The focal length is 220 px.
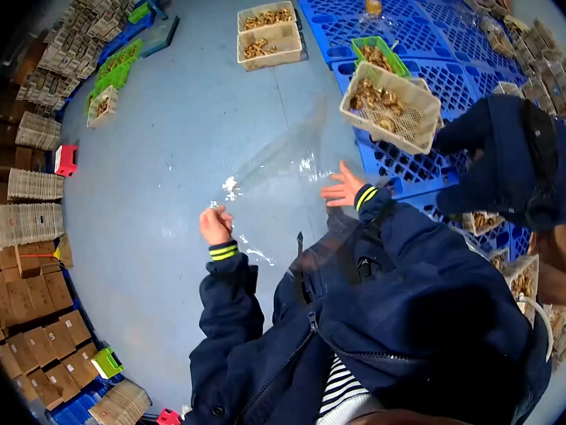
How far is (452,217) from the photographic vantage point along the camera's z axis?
1.12 meters

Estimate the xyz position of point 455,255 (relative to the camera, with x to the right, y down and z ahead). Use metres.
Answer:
(0.299, 0.076, 0.285)

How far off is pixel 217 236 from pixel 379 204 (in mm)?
359

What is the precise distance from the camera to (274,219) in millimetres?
1379

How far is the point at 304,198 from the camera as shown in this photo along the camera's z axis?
4.363 feet

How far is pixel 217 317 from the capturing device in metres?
0.36

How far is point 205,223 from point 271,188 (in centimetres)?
96.9

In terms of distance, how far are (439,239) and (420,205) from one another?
97.4 cm

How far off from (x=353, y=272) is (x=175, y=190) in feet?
4.75

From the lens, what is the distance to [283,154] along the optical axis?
1.38 metres

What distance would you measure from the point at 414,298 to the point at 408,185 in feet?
3.87

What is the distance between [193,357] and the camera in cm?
31.8

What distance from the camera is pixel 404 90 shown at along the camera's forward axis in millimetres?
850

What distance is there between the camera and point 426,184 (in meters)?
1.11

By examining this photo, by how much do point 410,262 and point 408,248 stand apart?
0.121 feet

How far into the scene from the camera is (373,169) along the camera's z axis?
1173 millimetres

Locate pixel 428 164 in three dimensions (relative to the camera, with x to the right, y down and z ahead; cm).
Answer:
(91.1, -30.2, 112.6)

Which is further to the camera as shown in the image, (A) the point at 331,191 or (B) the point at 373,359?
(A) the point at 331,191

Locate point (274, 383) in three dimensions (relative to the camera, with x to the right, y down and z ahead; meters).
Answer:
(-0.010, 0.165, 0.163)
